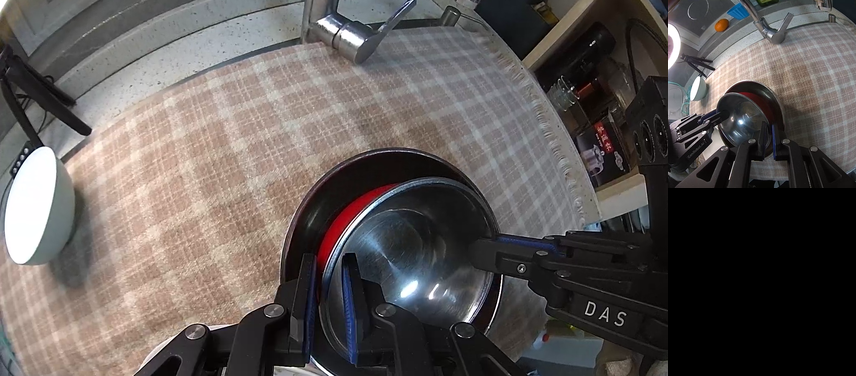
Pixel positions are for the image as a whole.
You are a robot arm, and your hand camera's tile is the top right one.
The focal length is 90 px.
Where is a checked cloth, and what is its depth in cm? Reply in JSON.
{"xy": [826, 81], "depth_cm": 16.2}
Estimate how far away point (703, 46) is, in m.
0.364
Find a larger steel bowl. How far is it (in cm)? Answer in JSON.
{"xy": [777, 101], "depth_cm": 12.4}
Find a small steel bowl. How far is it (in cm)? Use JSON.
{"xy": [742, 115], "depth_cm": 16.5}
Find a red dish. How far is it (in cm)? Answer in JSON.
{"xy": [759, 99], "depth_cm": 12.1}
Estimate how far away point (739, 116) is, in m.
0.165
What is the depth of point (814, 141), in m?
0.156
